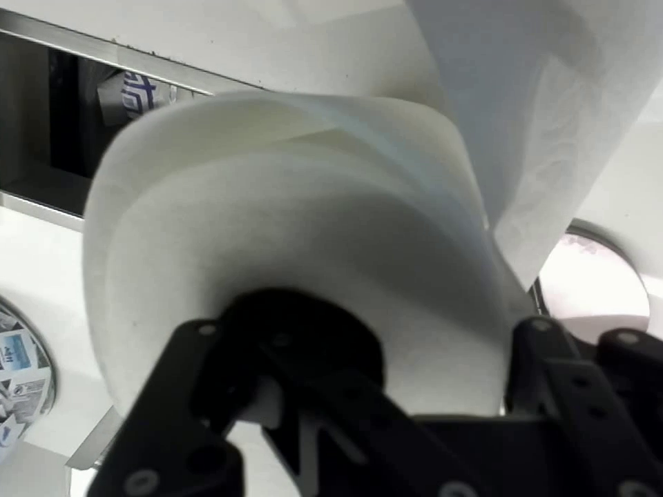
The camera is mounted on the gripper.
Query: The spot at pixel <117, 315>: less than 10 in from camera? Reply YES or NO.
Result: YES.
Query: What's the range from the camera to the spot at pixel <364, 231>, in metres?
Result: 0.127 m.
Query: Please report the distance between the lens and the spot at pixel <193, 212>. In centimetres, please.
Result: 13.2 cm.
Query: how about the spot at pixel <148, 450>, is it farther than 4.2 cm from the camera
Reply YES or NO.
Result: YES.
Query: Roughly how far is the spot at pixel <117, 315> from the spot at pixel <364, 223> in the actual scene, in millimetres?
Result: 79 mm.
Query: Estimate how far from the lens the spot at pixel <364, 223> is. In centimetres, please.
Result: 12.6 cm.
